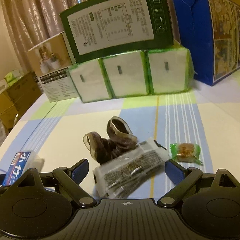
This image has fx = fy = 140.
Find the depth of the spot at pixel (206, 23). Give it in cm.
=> ~18.0 cm
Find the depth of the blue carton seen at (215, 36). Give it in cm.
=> ~19.3 cm
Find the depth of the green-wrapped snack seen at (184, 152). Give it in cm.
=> ~14.7 cm
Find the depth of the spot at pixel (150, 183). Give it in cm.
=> ~14.4 cm
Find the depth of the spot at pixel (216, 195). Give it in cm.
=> ~4.9 cm
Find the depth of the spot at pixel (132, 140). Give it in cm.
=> ~16.0 cm
